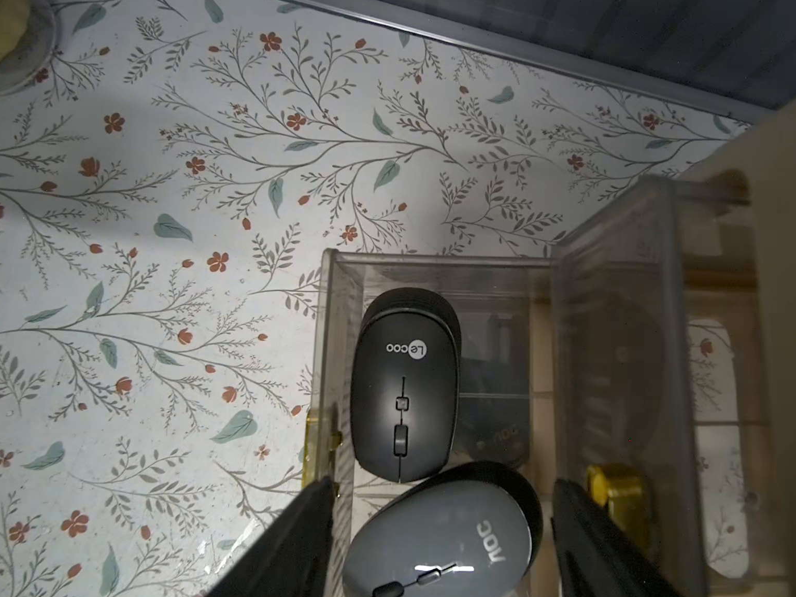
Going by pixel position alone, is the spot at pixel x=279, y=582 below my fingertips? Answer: Yes.
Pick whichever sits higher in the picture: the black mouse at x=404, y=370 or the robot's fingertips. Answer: The black mouse at x=404, y=370.
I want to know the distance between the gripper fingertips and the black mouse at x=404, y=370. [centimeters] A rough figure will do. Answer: 7 centimeters.
